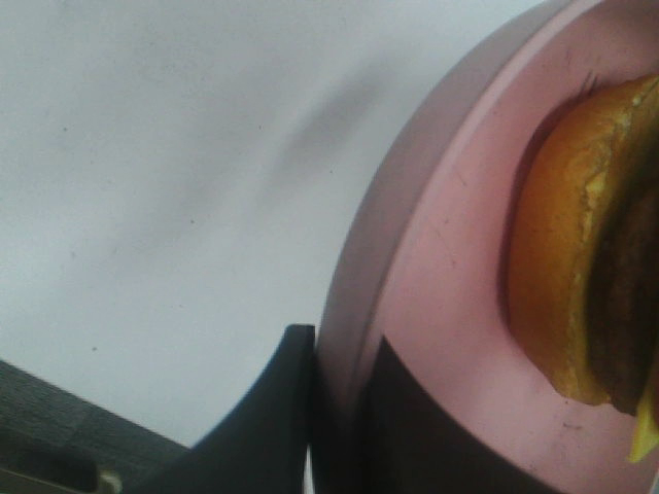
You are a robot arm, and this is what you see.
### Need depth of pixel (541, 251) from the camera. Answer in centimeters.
The depth is 14.3 cm.

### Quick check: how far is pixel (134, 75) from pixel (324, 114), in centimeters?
Straight line: 9.1 cm.

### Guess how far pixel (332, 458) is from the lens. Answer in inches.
Depth: 3.5 in.

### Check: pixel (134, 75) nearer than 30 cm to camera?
yes

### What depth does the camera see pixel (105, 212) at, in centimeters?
Somewhere near 21.2 cm.

